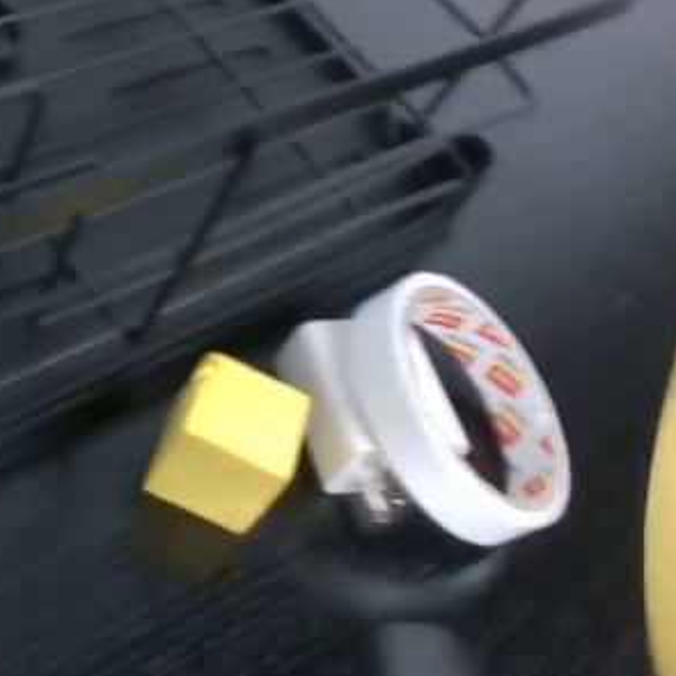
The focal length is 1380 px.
what is distance of the small yellow cube to the camera
Use centimetres. Answer in JSON. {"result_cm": 42.9}
the small yellow cube how wide
Use centimetres. Answer in JSON. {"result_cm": 4.3}
Depth reading at the rack in centimetres? Answer in JSON. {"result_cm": 53.7}
please estimate depth for the tape roll
Use centimetres. Answer in JSON. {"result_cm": 51.0}
